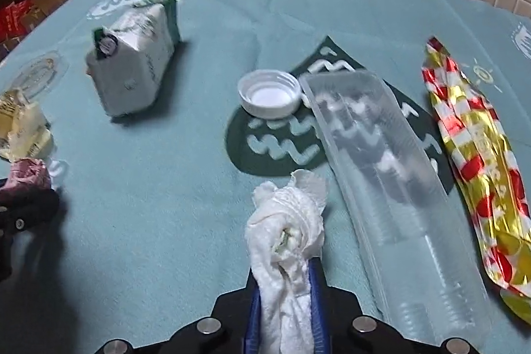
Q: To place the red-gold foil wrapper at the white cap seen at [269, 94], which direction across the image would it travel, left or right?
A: Left.
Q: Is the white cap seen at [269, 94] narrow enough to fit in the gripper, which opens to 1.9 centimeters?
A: No.
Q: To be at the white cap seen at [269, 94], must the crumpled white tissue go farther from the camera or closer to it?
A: Farther.
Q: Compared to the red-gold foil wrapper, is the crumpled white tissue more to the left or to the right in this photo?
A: Left.
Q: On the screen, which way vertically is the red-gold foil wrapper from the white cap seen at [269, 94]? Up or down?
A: Down.
